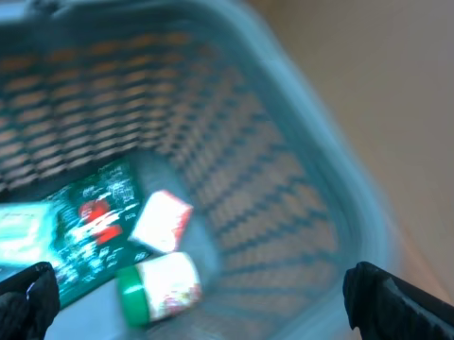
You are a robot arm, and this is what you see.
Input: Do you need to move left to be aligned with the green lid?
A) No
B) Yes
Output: B) Yes
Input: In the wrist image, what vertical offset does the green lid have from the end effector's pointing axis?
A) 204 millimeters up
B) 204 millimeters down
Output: B) 204 millimeters down
